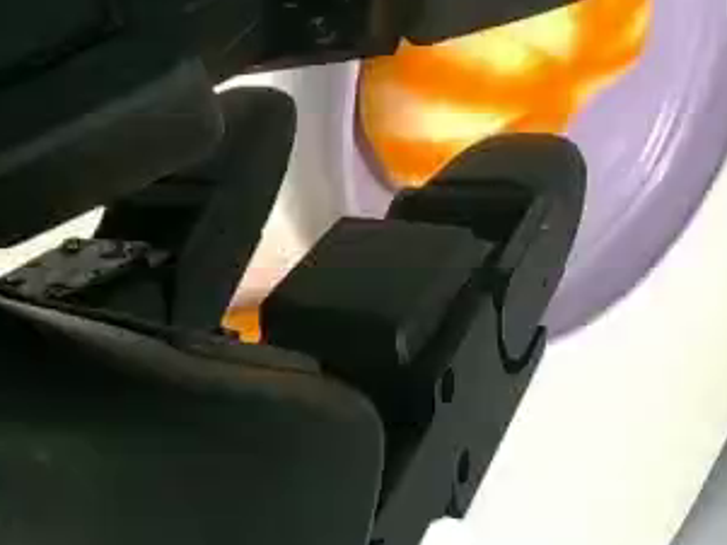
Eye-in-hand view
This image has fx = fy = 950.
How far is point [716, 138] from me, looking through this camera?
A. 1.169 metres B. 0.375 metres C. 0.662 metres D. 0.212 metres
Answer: B
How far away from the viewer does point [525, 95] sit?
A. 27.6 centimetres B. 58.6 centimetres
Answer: A
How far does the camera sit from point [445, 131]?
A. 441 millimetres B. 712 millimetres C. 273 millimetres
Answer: C
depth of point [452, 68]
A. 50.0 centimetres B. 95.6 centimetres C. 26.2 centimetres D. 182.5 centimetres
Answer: C
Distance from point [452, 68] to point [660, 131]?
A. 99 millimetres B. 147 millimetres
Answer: B
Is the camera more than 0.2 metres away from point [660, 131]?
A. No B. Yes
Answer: B
